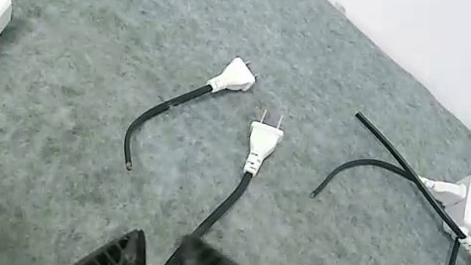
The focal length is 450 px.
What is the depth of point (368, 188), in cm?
35.9
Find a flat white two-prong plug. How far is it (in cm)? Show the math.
Location: (264, 140)
Edges: (250, 141), (275, 146)
Apparent size = sqrt((275 - 250)**2 + (146 - 141)**2) = 25 px
True size ~ 1.8 cm
Depth = focal length * true size / apparent size = 450 * 1.8 / 25 = 32.4 cm
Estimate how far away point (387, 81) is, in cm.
43.4
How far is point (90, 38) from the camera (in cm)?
30.1
